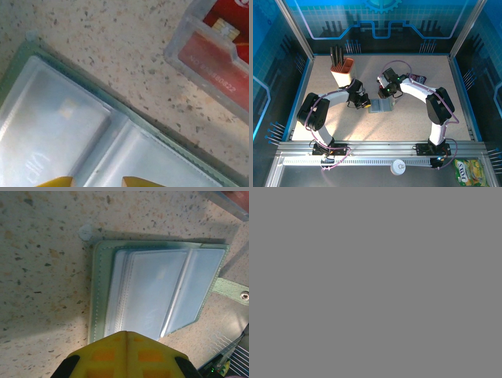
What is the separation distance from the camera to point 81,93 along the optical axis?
0.528 ft

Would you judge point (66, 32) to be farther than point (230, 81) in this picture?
Yes

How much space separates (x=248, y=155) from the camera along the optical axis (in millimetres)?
156

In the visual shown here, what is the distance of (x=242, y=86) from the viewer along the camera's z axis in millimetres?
131

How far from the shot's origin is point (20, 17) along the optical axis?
17.8 cm

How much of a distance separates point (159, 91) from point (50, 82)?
0.065 m

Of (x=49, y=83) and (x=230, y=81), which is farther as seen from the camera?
(x=49, y=83)

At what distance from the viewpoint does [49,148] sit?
0.168 meters

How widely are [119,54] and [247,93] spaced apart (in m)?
0.072

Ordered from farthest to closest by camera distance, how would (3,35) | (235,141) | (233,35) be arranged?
(3,35) > (235,141) > (233,35)

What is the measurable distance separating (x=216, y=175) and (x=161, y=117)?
0.139 feet

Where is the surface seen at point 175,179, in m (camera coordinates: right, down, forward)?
(0.027, 0.047, 0.155)

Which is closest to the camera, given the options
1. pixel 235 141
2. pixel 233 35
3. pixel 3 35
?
pixel 233 35

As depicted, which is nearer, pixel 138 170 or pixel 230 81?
pixel 230 81

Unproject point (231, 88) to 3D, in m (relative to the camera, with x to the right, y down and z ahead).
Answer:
(0.050, -0.003, 0.137)

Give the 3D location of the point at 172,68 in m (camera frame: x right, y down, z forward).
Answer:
(0.027, -0.014, 0.161)

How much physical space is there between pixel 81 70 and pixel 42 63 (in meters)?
0.024

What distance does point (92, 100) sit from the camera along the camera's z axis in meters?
0.160

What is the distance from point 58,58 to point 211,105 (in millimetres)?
96

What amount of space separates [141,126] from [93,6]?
0.255 feet

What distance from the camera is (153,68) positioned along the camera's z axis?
163 mm

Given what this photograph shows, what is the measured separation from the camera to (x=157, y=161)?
0.157 m

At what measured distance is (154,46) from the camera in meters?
0.162
